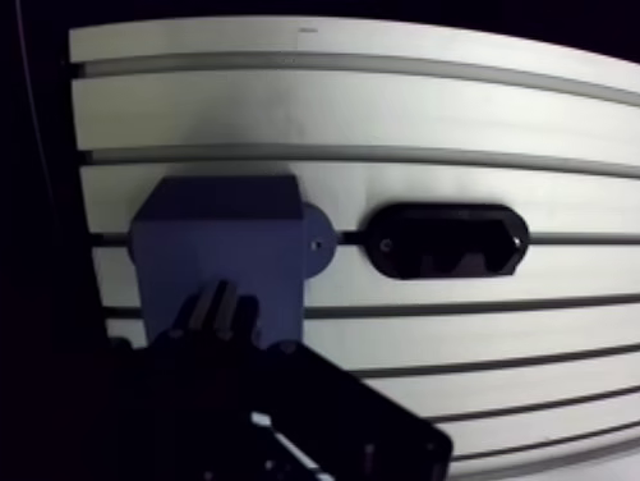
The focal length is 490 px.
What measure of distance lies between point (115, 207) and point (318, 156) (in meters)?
0.12

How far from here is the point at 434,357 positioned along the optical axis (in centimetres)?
32.5

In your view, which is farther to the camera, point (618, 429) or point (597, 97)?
point (618, 429)

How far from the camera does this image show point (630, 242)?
0.31 m

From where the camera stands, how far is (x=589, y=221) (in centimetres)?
29.6

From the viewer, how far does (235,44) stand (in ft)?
0.78

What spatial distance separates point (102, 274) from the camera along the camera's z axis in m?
0.28

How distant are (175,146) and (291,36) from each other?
3.44 inches

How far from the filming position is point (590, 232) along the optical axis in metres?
0.30

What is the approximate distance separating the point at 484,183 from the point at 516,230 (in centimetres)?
3.5

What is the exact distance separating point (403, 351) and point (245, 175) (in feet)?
0.52

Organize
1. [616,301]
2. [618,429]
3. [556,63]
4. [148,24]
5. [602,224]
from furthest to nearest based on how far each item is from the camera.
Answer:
[618,429]
[616,301]
[602,224]
[556,63]
[148,24]

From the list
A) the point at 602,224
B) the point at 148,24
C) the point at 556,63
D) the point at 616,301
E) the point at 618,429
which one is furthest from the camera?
the point at 618,429

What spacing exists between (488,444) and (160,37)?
383mm

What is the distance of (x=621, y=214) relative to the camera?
0.973ft

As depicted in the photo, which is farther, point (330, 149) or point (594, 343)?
point (594, 343)

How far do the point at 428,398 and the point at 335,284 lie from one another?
122 millimetres

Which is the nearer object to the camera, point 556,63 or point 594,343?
point 556,63

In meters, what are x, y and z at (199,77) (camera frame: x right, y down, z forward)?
(-0.063, -0.086, 0.242)

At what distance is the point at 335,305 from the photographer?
0.990 ft

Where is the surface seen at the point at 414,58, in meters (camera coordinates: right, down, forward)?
(0.051, -0.099, 0.250)

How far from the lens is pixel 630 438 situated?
401mm

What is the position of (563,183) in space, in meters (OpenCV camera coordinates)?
(0.156, -0.037, 0.284)
